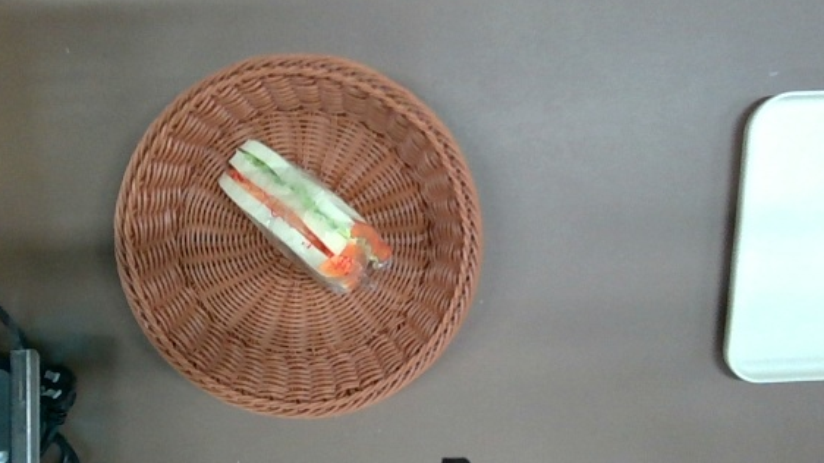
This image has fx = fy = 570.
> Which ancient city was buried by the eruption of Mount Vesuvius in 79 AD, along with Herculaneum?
Pompeii
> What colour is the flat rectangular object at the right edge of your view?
White or off-white
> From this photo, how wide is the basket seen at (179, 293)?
About 29.2 cm
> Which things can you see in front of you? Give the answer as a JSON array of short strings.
["round woven basket", "wrapped sandwich", "white tray", "grey and black device with cables"]
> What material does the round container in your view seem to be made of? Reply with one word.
Wicker
